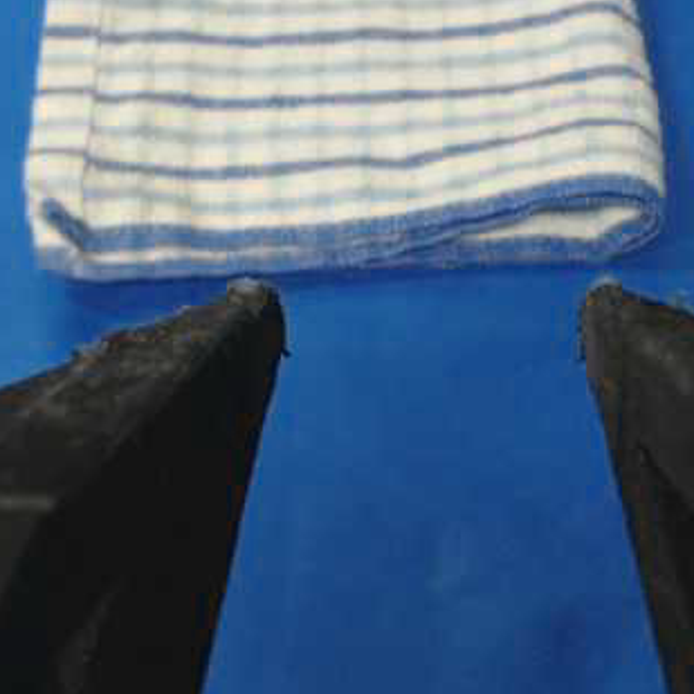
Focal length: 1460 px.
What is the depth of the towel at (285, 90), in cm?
43.0
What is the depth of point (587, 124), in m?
0.419
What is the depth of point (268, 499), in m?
0.360
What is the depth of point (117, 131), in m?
0.418
